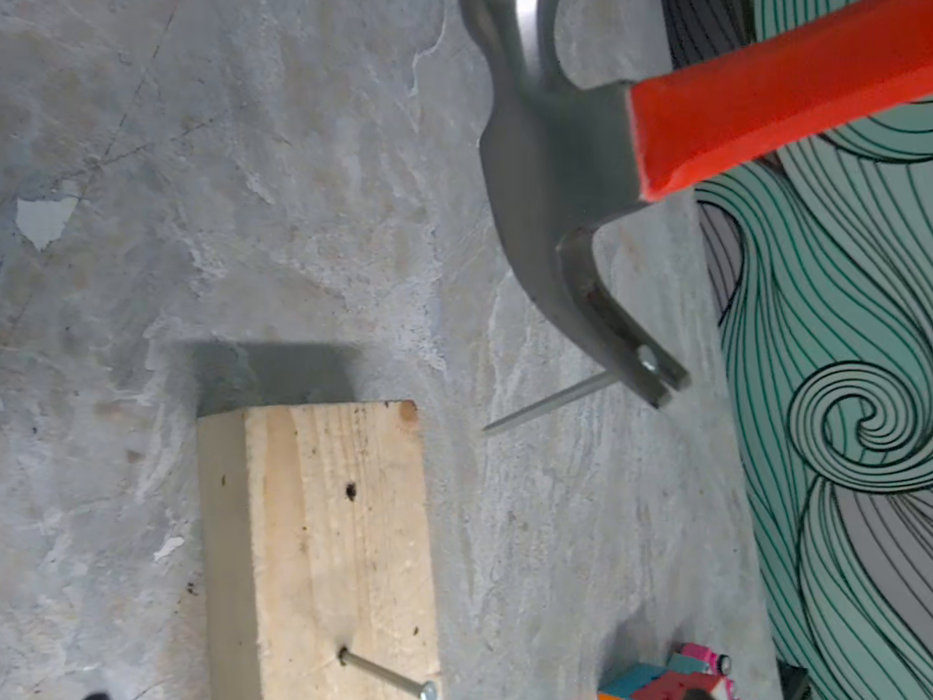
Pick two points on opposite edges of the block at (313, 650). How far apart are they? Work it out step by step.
Physical span ≈ 8.3 cm
Endpoints: (210, 656), (437, 643)
Span in pixels = √((437 - 210)² + (656 - 643)²) = 227 px
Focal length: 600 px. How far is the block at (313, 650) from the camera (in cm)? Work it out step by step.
Distance from the camera = focal length · physical span / span in pixels = 600 · 8.3 / 227 = 21.9 cm
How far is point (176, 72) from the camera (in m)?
0.234
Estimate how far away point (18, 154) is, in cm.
19.5
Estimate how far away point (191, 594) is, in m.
0.213
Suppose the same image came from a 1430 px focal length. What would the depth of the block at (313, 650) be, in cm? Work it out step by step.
Distance from the camera = focal length · physical span / span in pixels = 1430 · 8.3 / 227 = 52.3 cm
